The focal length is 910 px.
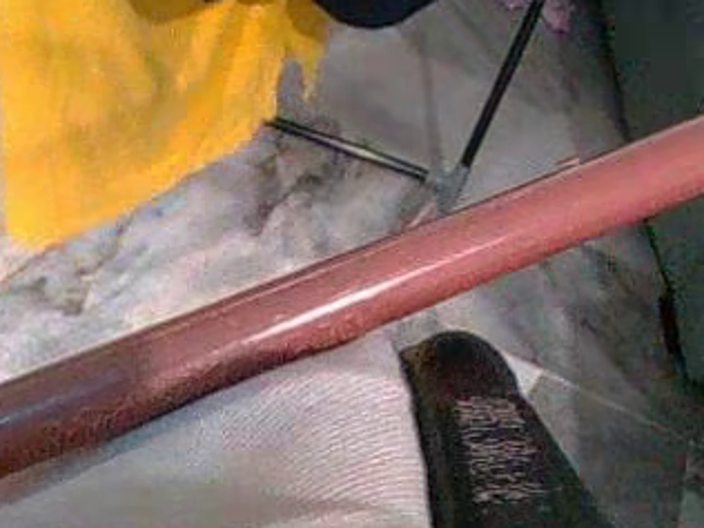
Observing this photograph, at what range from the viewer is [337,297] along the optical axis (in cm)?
7.9

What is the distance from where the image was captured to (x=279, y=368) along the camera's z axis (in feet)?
0.257

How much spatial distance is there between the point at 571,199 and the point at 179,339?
0.040m

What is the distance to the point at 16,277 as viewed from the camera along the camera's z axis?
36.42 inches

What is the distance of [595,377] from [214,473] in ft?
3.677

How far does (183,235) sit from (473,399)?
3.256 ft

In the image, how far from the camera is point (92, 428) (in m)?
0.074

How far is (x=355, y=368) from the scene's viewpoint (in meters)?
0.079

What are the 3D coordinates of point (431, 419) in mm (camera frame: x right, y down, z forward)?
(7, 14, 77)

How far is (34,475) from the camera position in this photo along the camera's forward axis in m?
0.074

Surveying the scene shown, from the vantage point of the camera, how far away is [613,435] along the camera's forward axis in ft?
3.541

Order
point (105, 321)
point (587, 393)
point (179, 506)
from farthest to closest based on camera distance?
1. point (587, 393)
2. point (105, 321)
3. point (179, 506)

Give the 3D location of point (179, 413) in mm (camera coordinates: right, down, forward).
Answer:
(-15, 13, 75)

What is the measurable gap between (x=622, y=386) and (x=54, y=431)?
114.2 centimetres

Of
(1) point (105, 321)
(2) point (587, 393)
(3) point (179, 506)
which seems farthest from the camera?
(2) point (587, 393)

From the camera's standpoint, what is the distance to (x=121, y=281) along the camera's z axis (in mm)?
970

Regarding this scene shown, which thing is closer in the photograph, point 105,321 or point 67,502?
point 67,502

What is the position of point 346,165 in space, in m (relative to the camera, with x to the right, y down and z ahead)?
(-0.009, -0.131, 1.240)

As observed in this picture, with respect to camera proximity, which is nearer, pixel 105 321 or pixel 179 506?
pixel 179 506

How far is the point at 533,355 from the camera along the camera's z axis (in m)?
1.120

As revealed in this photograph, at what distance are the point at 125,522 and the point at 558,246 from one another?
0.158 feet

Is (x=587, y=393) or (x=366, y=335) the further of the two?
(x=587, y=393)
